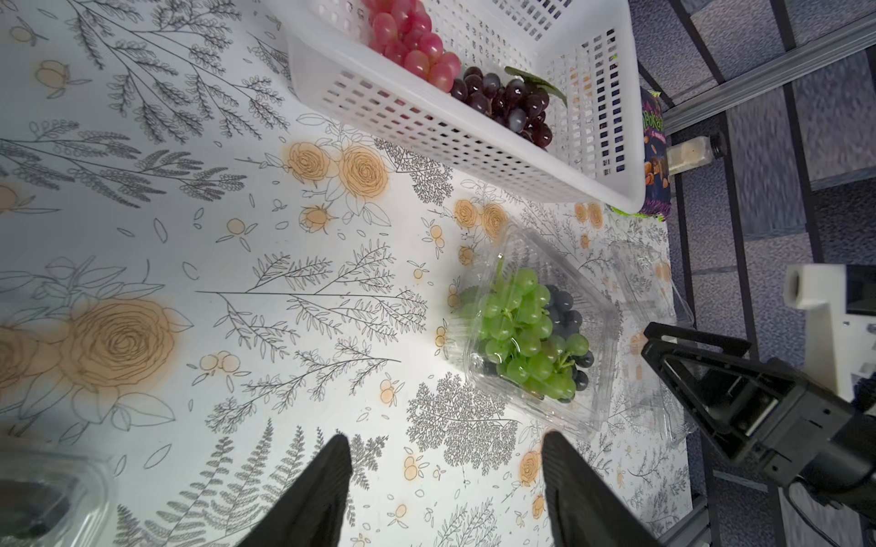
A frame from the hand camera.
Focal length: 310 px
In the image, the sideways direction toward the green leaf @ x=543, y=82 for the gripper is right.
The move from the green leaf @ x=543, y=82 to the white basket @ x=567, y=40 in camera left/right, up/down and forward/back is 53 mm to the right, 89 mm up and 71 mm forward.
